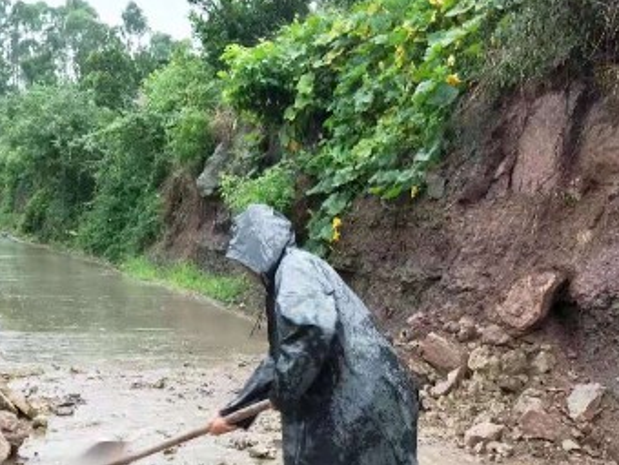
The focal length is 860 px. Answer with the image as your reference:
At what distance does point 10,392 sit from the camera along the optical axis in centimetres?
554

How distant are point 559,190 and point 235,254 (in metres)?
3.43

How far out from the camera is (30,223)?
80.6 ft

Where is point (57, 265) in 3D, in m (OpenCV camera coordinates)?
(-4.82, 0.64, 16.56)

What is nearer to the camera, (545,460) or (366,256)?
(545,460)

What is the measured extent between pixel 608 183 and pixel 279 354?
3.46 m

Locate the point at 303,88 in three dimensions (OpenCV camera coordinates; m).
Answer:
(-0.07, -1.65, 10.06)

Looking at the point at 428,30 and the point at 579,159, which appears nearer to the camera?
the point at 579,159

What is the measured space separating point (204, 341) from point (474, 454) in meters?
3.99

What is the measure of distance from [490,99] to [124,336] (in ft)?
13.9

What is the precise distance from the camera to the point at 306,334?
3035 millimetres

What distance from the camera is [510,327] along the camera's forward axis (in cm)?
582

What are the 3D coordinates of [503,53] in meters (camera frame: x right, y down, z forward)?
(1.50, -1.38, 6.73)

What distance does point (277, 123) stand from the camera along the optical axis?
11.2m

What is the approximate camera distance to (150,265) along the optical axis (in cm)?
1540

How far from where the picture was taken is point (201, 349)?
8.12m

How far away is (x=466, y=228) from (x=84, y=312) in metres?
5.19

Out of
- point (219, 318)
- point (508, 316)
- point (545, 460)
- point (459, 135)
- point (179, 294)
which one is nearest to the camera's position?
point (545, 460)

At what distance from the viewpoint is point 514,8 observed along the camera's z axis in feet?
22.9

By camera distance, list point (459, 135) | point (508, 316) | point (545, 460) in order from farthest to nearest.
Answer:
1. point (459, 135)
2. point (508, 316)
3. point (545, 460)

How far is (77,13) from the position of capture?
68.1 metres

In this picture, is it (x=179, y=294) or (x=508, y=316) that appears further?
(x=179, y=294)

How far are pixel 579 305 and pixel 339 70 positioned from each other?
512 centimetres
